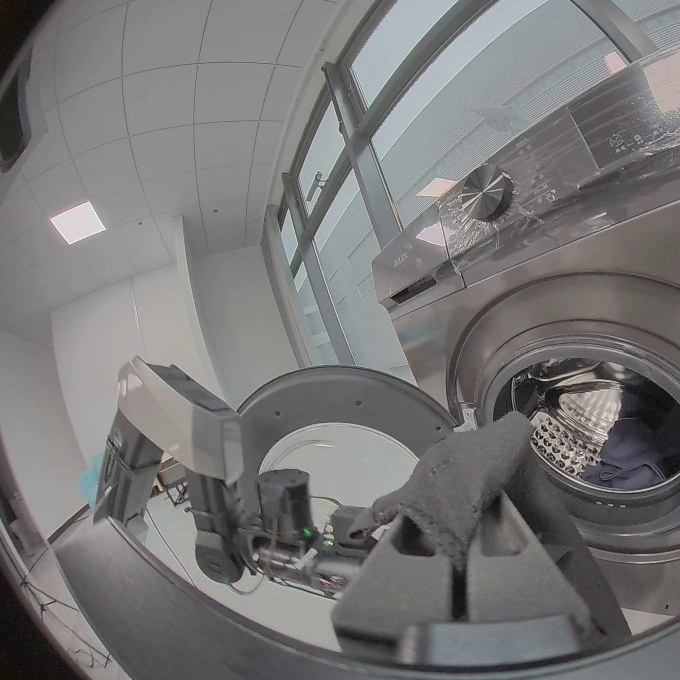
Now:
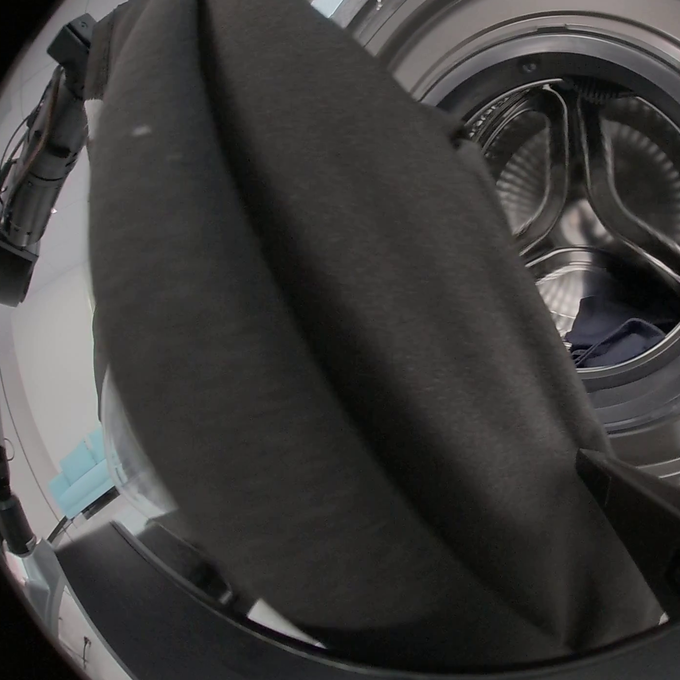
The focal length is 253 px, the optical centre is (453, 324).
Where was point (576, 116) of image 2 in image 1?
hidden
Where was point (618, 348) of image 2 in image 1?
[635, 478]
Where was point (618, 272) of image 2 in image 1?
[648, 398]
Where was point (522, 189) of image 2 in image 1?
hidden
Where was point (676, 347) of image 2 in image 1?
[667, 493]
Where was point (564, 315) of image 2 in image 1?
[602, 424]
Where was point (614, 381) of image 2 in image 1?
[626, 505]
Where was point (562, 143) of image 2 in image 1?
hidden
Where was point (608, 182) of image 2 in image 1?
hidden
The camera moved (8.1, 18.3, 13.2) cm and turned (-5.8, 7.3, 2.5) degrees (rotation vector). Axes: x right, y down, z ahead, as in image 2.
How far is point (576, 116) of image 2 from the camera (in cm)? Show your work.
Match in image 1: hidden, so can't triangulate
Depth by eye ≈ 32.0 cm
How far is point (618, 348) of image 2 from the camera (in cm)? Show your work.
Match in image 1: (635, 478)
Lens distortion: too large to triangulate
Depth by eye ≈ 25.1 cm
